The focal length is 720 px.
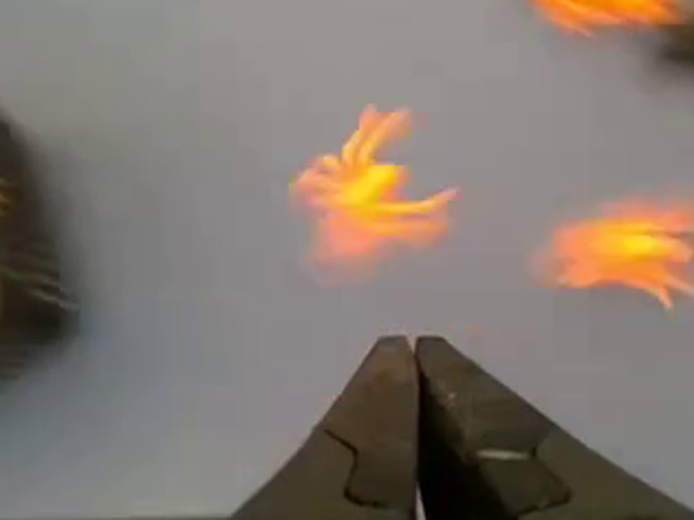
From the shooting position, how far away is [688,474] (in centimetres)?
15.9

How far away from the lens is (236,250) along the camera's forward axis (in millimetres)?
217

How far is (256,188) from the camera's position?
221mm

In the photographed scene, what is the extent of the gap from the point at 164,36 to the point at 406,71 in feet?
0.31

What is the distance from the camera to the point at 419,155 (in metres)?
0.20

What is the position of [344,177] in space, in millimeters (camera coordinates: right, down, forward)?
(-1, -24, 211)

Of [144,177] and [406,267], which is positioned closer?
[406,267]

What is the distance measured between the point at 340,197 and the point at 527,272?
5.9 centimetres

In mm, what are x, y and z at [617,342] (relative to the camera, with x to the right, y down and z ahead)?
(65, 20, 172)

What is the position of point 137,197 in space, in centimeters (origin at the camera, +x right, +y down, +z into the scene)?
(-6.9, -2.1, 23.6)

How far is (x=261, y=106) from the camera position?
229 millimetres

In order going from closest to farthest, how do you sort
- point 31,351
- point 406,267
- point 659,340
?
1. point 659,340
2. point 406,267
3. point 31,351

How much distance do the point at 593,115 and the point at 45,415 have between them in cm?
18.6

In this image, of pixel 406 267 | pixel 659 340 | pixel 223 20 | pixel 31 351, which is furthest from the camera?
pixel 223 20

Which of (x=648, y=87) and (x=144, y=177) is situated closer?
(x=648, y=87)

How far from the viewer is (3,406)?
230 millimetres

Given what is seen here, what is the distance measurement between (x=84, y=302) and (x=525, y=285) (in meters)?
0.14

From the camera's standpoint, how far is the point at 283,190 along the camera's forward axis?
21.7cm

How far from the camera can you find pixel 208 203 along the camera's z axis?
22.5cm

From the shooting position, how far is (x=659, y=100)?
0.609 ft

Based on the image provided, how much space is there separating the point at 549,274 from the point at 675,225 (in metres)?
0.03

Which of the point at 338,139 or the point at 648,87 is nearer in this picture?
the point at 648,87

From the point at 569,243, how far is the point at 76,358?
0.15 m
